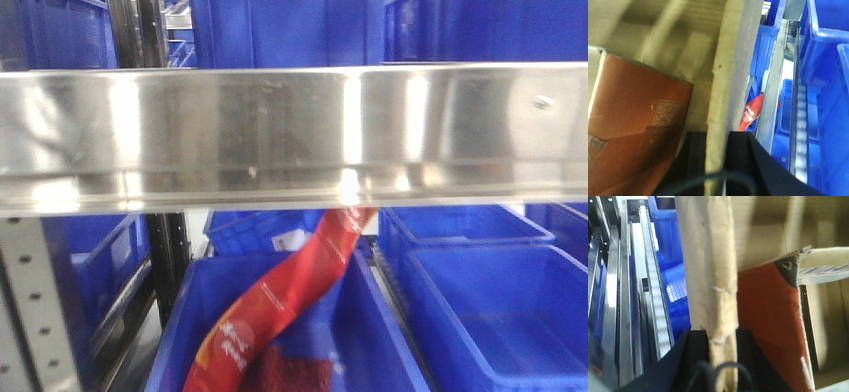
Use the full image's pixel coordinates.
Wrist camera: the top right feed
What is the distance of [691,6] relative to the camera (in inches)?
10.90

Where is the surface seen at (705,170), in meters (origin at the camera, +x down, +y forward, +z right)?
(0.031, 0.077, -0.005)

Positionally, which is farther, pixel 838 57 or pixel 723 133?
pixel 838 57

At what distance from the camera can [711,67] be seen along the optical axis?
0.894 ft

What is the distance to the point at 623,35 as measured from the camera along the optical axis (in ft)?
0.966

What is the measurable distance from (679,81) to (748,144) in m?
0.155

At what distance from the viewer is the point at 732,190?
0.256 ft

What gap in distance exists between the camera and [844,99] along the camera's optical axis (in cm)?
36.7

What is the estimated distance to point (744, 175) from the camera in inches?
3.12

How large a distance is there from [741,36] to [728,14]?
14 mm

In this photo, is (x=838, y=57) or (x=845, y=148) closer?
(x=845, y=148)

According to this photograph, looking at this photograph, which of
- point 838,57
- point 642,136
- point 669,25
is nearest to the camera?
point 642,136

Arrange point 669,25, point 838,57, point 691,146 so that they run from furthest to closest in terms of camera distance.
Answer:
1. point 838,57
2. point 669,25
3. point 691,146

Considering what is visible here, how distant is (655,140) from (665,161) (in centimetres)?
4.7

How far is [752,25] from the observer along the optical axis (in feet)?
0.414

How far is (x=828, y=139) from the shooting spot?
418mm

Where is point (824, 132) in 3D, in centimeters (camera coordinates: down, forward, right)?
(9.4, 45.0, 23.4)

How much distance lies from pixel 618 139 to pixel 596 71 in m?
0.057

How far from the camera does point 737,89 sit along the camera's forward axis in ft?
0.349

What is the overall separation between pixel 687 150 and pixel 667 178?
0.018 m

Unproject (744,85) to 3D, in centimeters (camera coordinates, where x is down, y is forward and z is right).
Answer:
(-0.4, 16.4, 2.1)

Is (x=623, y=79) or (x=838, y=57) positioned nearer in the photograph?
(x=623, y=79)

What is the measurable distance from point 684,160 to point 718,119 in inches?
1.06
